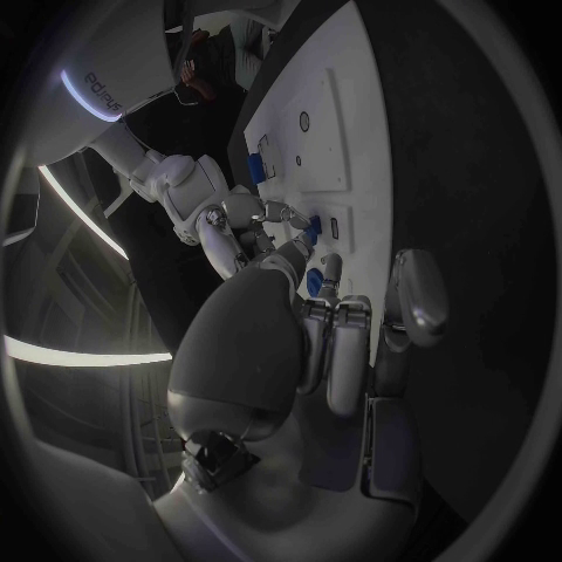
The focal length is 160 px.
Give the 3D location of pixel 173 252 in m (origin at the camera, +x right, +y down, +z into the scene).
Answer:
(-0.727, -0.158, 0.899)

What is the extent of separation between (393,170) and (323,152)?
0.08m

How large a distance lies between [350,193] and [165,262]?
117.1 cm

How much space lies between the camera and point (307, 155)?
18.6cm

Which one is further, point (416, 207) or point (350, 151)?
point (350, 151)

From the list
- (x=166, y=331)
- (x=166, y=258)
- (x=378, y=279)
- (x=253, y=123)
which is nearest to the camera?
(x=378, y=279)

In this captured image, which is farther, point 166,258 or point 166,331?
point 166,331

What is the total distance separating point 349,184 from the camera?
15.4 centimetres

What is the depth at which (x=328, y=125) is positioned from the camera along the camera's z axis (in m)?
0.14

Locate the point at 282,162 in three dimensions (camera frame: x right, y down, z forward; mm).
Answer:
(-2, -173, 256)

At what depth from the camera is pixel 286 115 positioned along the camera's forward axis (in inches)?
7.26

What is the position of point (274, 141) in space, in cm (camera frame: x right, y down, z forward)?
(-1.6, -19.9, 23.8)

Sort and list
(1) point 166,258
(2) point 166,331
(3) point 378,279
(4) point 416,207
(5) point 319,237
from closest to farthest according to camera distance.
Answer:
1. (4) point 416,207
2. (3) point 378,279
3. (5) point 319,237
4. (1) point 166,258
5. (2) point 166,331

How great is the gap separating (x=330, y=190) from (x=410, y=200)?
3.69 inches

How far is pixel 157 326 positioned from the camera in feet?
3.40

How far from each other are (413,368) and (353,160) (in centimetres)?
21.4

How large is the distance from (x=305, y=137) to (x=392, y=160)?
0.12 metres

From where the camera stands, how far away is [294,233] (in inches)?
12.24

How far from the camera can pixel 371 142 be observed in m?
0.11

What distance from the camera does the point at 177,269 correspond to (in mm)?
961

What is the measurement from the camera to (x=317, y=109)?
0.449ft

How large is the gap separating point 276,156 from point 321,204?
0.396 ft

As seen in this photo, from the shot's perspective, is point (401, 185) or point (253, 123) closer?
point (401, 185)
